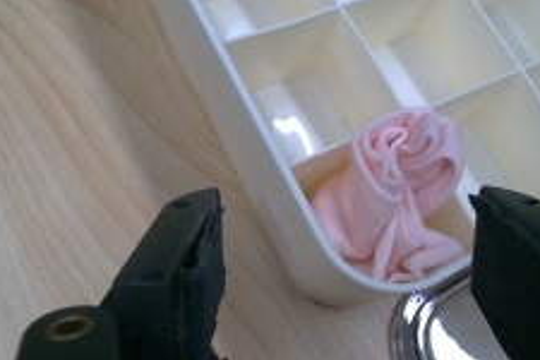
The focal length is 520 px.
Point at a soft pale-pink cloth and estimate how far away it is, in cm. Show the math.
Pixel: (373, 202)
Endpoints: (315, 194), (450, 194)
Apparent size = 450 − 315 = 135 px
Actual size ≈ 5.3 cm
Distance = focal length × actual size ÷ apparent size = 520 × 5.3 ÷ 135 = 20.4 cm
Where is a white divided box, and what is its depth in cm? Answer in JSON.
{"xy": [459, 34], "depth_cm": 25.7}
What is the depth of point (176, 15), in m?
0.209
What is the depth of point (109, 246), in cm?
21.7
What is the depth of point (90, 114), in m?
0.235
